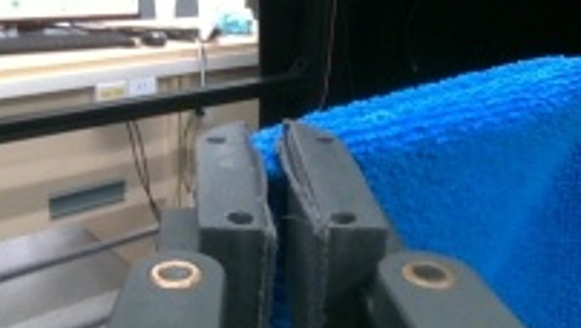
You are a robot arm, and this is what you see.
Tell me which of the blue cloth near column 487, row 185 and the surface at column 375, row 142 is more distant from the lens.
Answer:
the blue cloth near column 487, row 185
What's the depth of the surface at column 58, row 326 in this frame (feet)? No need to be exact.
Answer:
5 ft
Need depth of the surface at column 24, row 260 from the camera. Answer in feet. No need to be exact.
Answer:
6 ft
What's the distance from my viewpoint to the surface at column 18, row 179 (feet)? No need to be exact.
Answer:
5 ft
